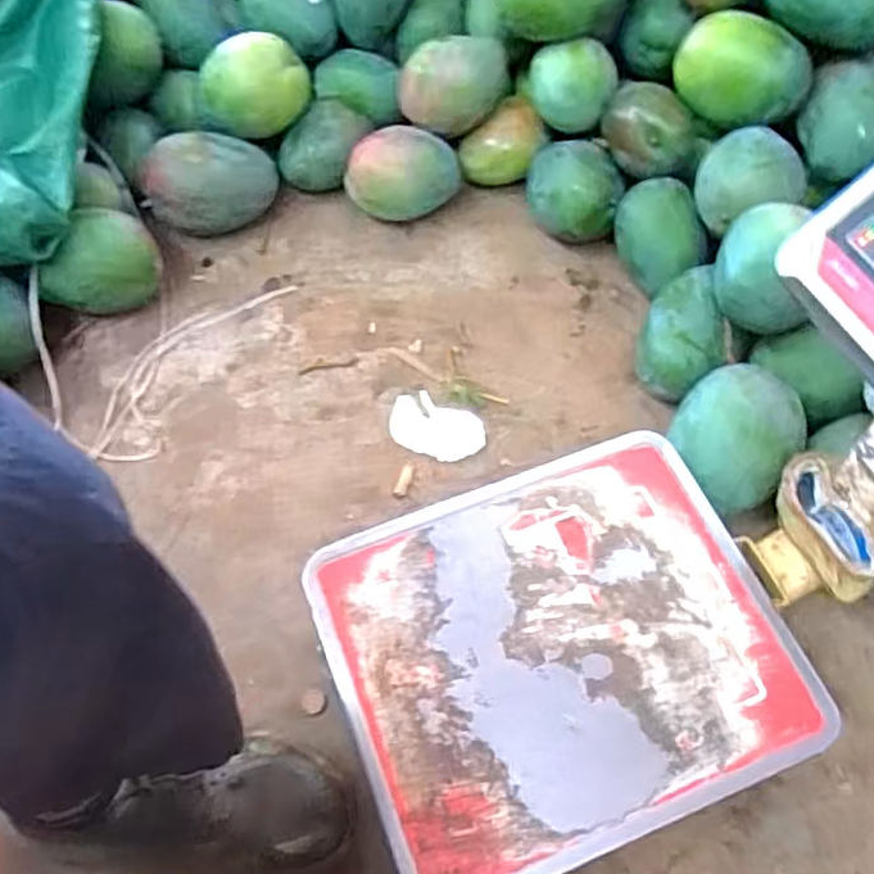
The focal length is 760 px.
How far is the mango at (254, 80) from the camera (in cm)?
88.8
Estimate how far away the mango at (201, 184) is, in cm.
90.7
